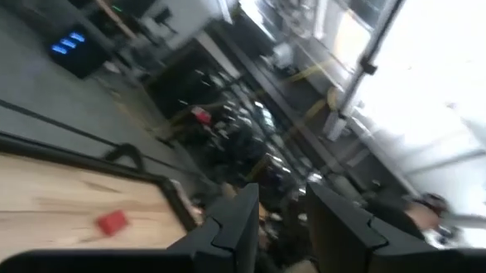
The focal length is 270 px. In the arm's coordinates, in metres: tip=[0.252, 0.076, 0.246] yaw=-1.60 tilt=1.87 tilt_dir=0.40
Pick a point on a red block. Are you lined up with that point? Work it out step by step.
Red block: pixel (113, 221)
Spot straight below the gripper: below the picture
Offset right in the picture: about -0.122 m
Offset up in the picture: about 0.347 m
Picture right, in the arm's axes = (cos(yaw), sin(yaw)) = (cos(-1.60), sin(-1.60)) = (-0.029, -1.000)
Picture up, in the arm's axes = (-sin(yaw), cos(yaw)) = (1.000, -0.029)
Move = offset right * picture right + offset up * picture up = -0.122 * (-0.029, -1.000) + 0.347 * (1.000, -0.029) = (0.351, 0.112) m
New position = tip + move = (0.252, 0.076) + (0.351, 0.112) = (0.603, 0.188) m
Distance to move = sqrt(0.351^2 + 0.112^2) = 0.368 m
Lined up (within 0.02 m)? 0.368 >= 0.02, so no
